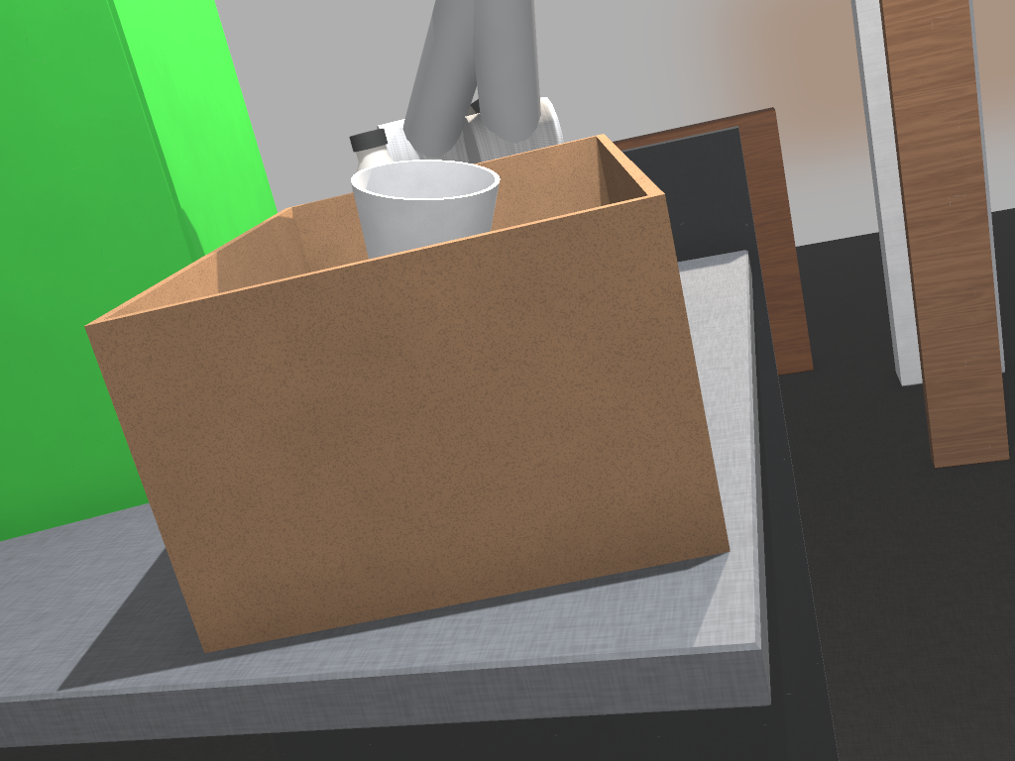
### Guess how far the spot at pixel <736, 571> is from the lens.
Somewhere near 450 millimeters.

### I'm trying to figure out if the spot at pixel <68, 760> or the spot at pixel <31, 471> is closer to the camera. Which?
The spot at pixel <31, 471> is in front.

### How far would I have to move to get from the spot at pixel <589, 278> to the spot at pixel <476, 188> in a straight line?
Straight line: 234 millimeters.

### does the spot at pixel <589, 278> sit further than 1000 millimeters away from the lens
No

